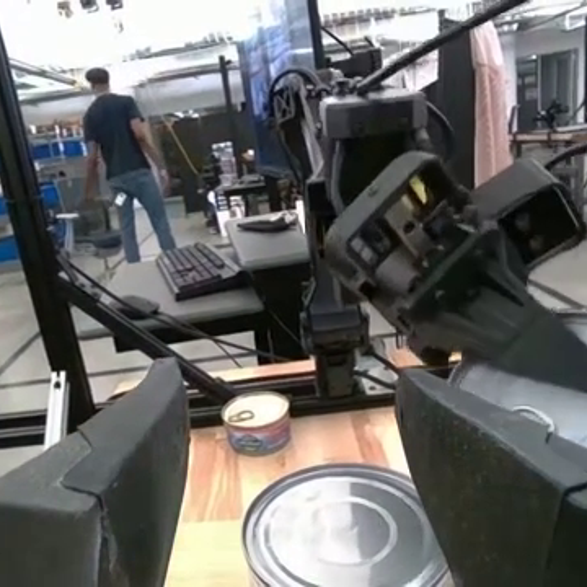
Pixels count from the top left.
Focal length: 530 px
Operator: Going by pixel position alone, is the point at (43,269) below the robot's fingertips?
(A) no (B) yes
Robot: A
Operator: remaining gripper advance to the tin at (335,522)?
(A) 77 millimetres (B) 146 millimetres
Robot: A
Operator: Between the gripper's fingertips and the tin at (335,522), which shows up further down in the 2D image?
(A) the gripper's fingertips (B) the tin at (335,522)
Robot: B
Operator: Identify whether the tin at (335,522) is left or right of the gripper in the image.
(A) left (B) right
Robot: B
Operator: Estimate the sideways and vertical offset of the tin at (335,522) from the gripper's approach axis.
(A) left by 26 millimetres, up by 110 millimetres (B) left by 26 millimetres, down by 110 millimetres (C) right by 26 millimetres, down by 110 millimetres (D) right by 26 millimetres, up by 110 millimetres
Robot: C
